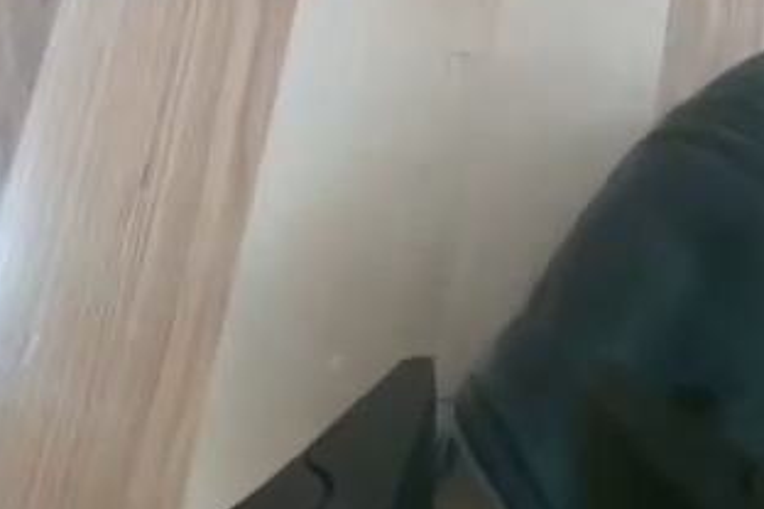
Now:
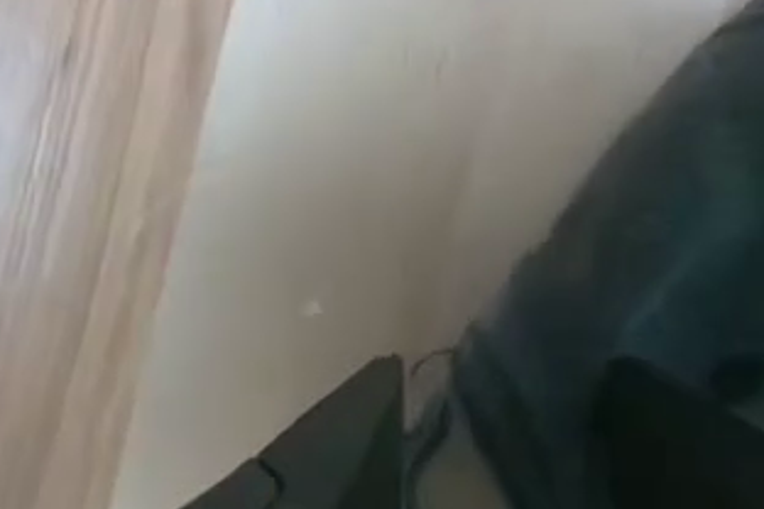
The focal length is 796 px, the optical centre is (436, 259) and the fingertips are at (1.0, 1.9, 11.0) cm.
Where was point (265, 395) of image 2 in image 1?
[299, 433]
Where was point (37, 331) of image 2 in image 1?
[122, 387]
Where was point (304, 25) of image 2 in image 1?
[323, 144]
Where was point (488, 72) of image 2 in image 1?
[465, 175]
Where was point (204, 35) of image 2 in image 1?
[248, 154]
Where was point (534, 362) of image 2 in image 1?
[521, 403]
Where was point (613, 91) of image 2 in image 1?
[566, 185]
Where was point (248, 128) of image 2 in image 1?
[282, 225]
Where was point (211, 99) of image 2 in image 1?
[254, 203]
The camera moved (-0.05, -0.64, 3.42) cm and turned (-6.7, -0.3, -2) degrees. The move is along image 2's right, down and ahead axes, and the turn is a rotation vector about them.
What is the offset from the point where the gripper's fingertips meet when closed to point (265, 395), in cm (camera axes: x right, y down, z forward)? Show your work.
In image 1: (299, 433)
Lens distortion: small
With the camera's turn undone = (299, 433) rotated by (6.7, 0.3, 2) degrees = (301, 333)
Parallax in y = 333 - 395 = -62 px
Pixels from centre = 333 - 259 = 74 px
Depth = (focal length · move down - pixels from centre · move ahead) / parallax = (796 · (-0.64) - 74 · 3.42) / (-62) = (-509.44 - 253.08) / (-62) = -762.52 / (-62) = 12.3 cm
Right of the camera = (x - centre x) · depth / focal length = (265 - 436) · 12.3 / 796 = -2.6 cm
Down from the camera = (y - centre y) · depth / focal length = (395 - 259) · 12.3 / 796 = 2.1 cm
From the fingertips = (right, down, depth) - fingertips = (-2.6, 2.1, 12.3) - (1.0, 1.9, 11.0) = (-3.6, 0.2, 1.3) cm
Between the fingers? maybe
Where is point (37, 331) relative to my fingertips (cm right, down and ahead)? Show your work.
In image 1: (122, 387)
Lens distortion: small
With the camera's turn undone = (122, 387) rotated by (6.7, 0.3, 2) degrees = (128, 282)
Parallax in x = 128 - 37 = 91 px
Pixels from centre = 128 - 436 = -308 px
Depth = (focal length · move right - pixels from centre · move ahead) / parallax = (796 · (-0.05) - (-308) · 3.42) / 91 = (-39.8 - (-1053.36)) / 91 = 1013.56 / 91 = 11.1 cm
Right of the camera = (x - centre x) · depth / focal length = (37 - 436) · 11.1 / 796 = -5.6 cm
Down from the camera = (y - centre y) · depth / focal length = (331 - 259) · 11.1 / 796 = 1.0 cm
From the fingertips = (right, down, depth) - fingertips = (-5.6, 1.0, 11.1) - (1.0, 1.9, 11.0) = (-6.6, -0.9, 0.1) cm
Between the fingers? no
